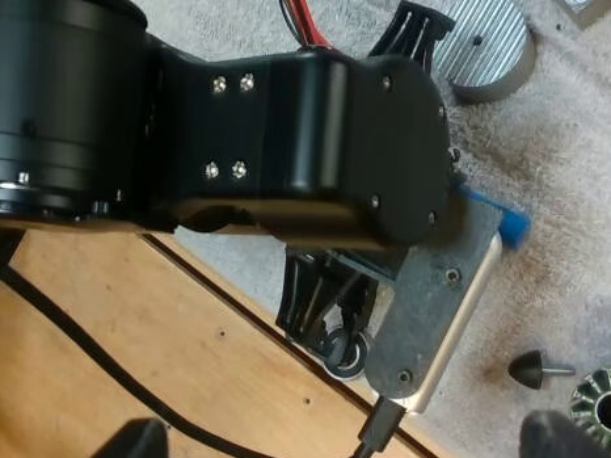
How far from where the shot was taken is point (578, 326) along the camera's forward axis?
0.405 m

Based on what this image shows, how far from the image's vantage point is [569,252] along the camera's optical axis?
1.349 feet

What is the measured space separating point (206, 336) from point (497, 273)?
0.185 metres

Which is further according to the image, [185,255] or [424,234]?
[185,255]

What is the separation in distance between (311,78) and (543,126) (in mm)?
235

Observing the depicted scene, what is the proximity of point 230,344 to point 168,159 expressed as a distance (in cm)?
25.5

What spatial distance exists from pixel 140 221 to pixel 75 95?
0.169ft

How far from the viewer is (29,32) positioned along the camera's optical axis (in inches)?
8.43

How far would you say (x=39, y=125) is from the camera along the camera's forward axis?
0.218m

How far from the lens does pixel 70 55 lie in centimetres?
21.9

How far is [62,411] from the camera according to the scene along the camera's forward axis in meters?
0.540

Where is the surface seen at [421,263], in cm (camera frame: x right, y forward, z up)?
(4.5, 31.0, -1.3)

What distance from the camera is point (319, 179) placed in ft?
0.745

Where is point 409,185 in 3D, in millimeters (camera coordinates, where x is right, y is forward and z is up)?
(34, 258, 14)

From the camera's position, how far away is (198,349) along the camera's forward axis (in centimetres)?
49.9

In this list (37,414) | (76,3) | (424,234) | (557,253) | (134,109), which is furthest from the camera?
(37,414)

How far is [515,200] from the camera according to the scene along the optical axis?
426 millimetres

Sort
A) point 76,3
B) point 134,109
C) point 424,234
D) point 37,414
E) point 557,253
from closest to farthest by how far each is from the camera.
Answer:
1. point 76,3
2. point 134,109
3. point 424,234
4. point 557,253
5. point 37,414

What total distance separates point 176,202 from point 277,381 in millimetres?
242

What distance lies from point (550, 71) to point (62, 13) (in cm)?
28.7

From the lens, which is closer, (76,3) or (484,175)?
(76,3)

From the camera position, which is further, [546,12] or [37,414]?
[37,414]

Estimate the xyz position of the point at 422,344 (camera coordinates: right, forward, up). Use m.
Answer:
(0.046, 0.310, -0.045)
